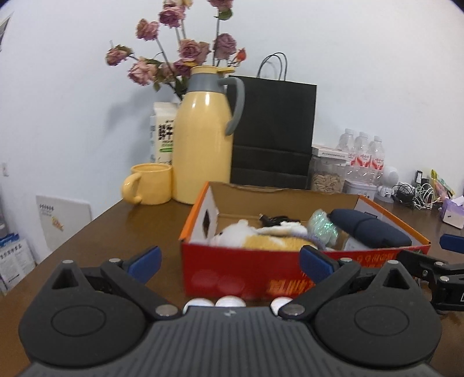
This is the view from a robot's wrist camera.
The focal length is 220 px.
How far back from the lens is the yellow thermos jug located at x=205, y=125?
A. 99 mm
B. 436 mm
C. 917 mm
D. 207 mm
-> B
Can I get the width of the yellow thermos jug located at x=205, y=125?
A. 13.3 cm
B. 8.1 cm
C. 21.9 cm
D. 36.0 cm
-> A
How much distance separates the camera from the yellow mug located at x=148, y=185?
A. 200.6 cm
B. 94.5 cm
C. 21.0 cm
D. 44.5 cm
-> D
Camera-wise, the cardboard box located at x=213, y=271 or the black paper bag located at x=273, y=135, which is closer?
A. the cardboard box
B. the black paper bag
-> A
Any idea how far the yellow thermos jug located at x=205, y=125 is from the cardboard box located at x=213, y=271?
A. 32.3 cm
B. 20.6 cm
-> A
